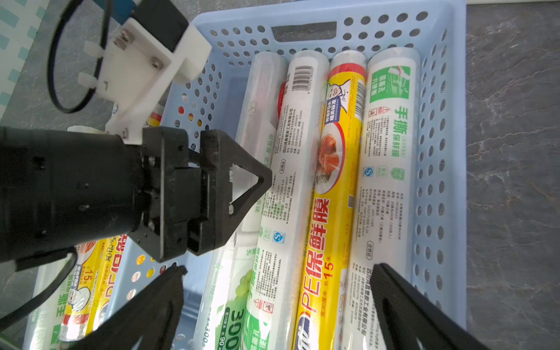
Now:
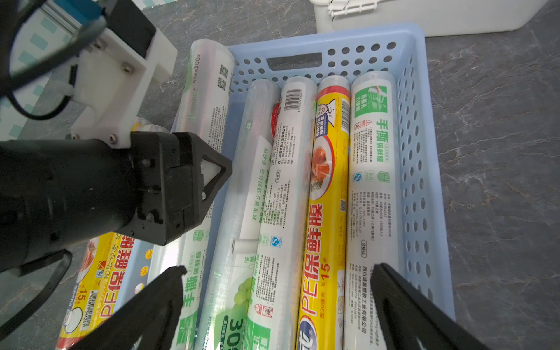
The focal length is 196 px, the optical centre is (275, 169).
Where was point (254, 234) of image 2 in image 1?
[255, 226]
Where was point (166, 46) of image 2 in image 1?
moved
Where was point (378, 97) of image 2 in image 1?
[399, 80]
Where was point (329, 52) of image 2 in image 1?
[346, 22]
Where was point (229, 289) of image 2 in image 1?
[231, 281]
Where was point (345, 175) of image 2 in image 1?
[354, 168]
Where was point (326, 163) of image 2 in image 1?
[336, 154]
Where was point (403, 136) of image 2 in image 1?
[424, 128]
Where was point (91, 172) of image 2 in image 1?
moved
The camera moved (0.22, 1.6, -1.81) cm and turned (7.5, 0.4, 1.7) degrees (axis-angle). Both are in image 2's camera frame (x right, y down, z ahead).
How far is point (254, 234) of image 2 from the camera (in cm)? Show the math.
In image 1: (255, 226)
Lens distortion: small
Without the rotation = (255, 226) rotated by (-7.5, -0.4, -1.7) degrees = (255, 256)
Shift in y = 256 − 234 = 22 px
Pixels from centre = 256 − 169 = 87 px
Depth = (focal length × move down − pixels from centre × move ahead) ÷ shift = (196 × 1.6 − 87 × (-1.81)) ÷ 22 = (313.6 − (-157.47)) ÷ 22 = 471.07 ÷ 22 = 21.4 cm
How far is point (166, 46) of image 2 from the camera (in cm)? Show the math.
In image 1: it moved, so can't triangulate
Depth by eye ≈ 15.7 cm
